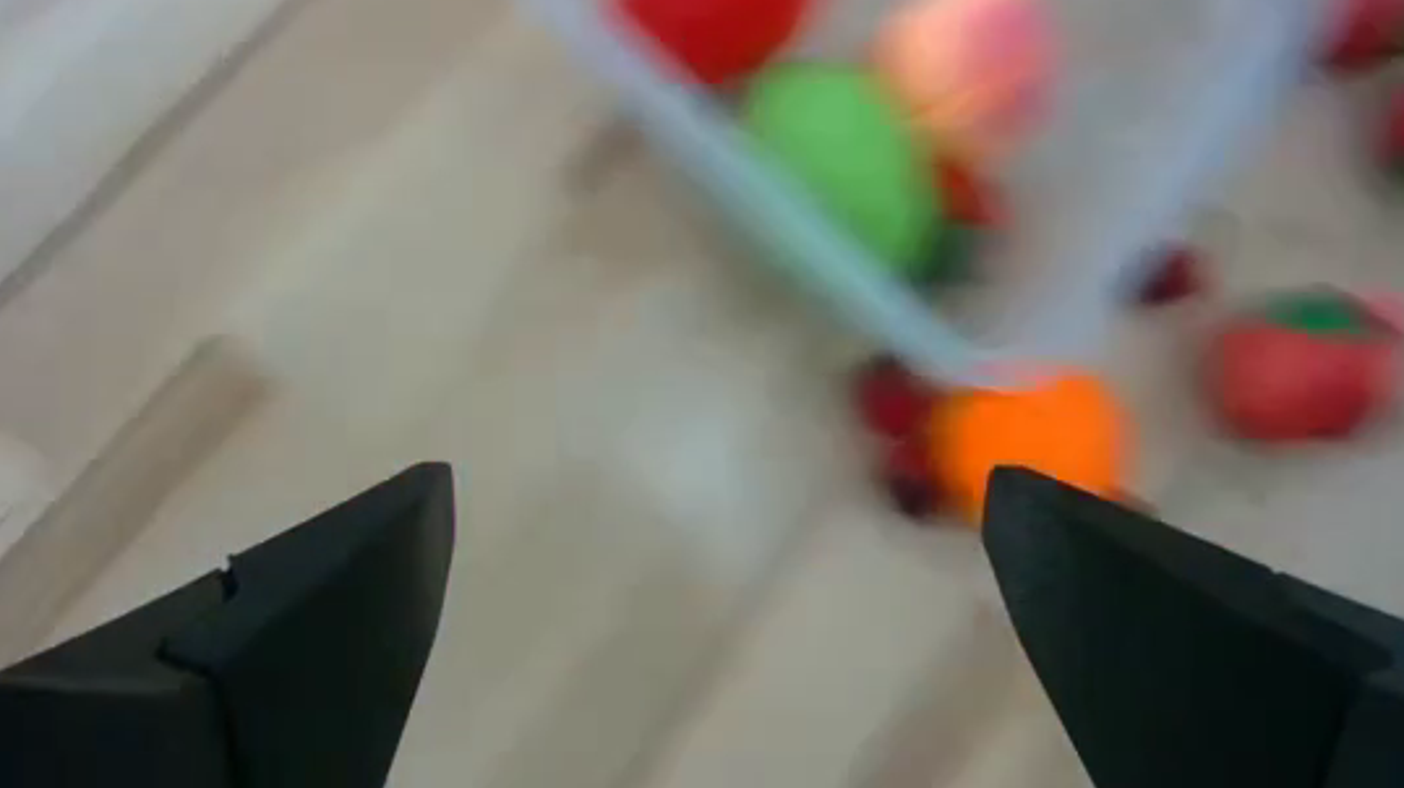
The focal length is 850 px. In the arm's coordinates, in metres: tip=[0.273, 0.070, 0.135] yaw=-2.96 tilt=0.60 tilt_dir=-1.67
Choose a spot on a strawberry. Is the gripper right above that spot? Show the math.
Strawberry: at (1384, 3)
Spot straight below the gripper: (594, 527)
Offset right in the picture ~ 0.262 m
Offset up in the picture ~ 0.174 m
Picture right, in the arm's axes = (cos(yaw), sin(yaw)) = (cos(-2.96), sin(-2.96)) = (-0.984, -0.181)
Picture up, in the arm's axes = (-sin(yaw), cos(yaw)) = (0.181, -0.984)
Move = offset right * picture right + offset up * picture up = 0.262 * (-0.984, -0.181) + 0.174 * (0.181, -0.984) = (-0.226, -0.219) m
New position = tip + move = (0.273, 0.070) + (-0.226, -0.219) = (0.047, -0.149) m
Length of the move = sqrt((-0.226)**2 + (-0.219)**2) = 0.315 m
Lined up (within 0.02 m)? 0.315 >= 0.02, so no
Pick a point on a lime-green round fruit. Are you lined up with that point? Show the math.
Lime-green round fruit: at (823, 118)
Spot straight below the gripper: (594, 527)
Offset right in the picture ~ 0.051 m
Offset up in the picture ~ 0.102 m
Picture right, in the arm's axes = (cos(yaw), sin(yaw)) = (cos(-2.96), sin(-2.96)) = (-0.984, -0.181)
Picture up, in the arm's axes = (-sin(yaw), cos(yaw)) = (0.181, -0.984)
Move = offset right * picture right + offset up * picture up = 0.051 * (-0.984, -0.181) + 0.102 * (0.181, -0.984) = (-0.032, -0.110) m
New position = tip + move = (0.273, 0.070) + (-0.032, -0.110) = (0.241, -0.040) m
Length of the move = sqrt((-0.032)**2 + (-0.110)**2) = 0.115 m
Lined up (within 0.02 m)? 0.115 >= 0.02, so no
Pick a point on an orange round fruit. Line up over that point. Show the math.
Orange round fruit: at (1053, 426)
Spot straight below the gripper: (594, 527)
Offset right in the picture ~ 0.123 m
Offset up in the picture ~ 0.027 m
Picture right, in the arm's axes = (cos(yaw), sin(yaw)) = (cos(-2.96), sin(-2.96)) = (-0.984, -0.181)
Picture up, in the arm's axes = (-sin(yaw), cos(yaw)) = (0.181, -0.984)
Move = offset right * picture right + offset up * picture up = 0.123 * (-0.984, -0.181) + 0.027 * (0.181, -0.984) = (-0.116, -0.049) m
New position = tip + move = (0.273, 0.070) + (-0.116, -0.049) = (0.157, 0.021) m
Length of the move = sqrt((-0.116)**2 + (-0.049)**2) = 0.126 m
Lined up before moving (within 0.02 m)? 0.126 >= 0.02, so no
